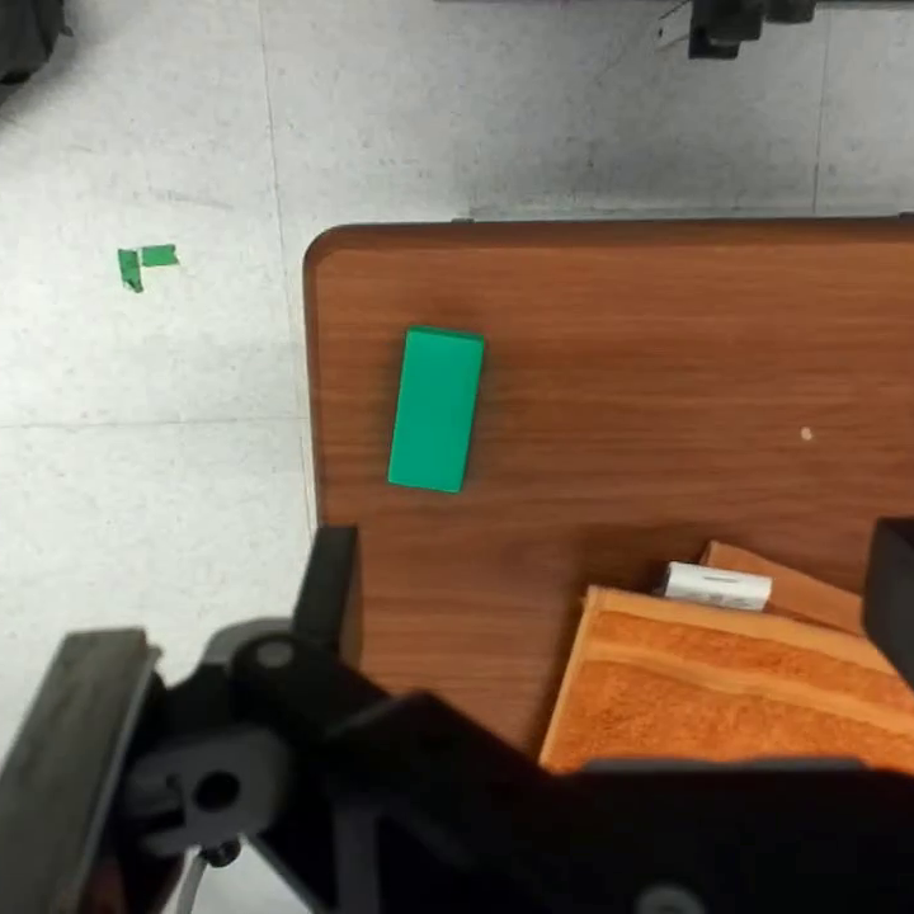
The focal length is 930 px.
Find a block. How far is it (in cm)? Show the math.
Position in the image: (442, 363)
Opposite edges: (425, 488), (446, 330)
Size in the image = sqrt((446 - 425)^2 + (488 - 330)^2) = 159 px
Physical size: about 6.0 cm
Distance = focal length * physical size / size in the image = 930 * 6.0 / 159 = 35.1 cm
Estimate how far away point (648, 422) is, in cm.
36.0
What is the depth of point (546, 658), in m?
0.397
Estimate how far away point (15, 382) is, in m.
1.183
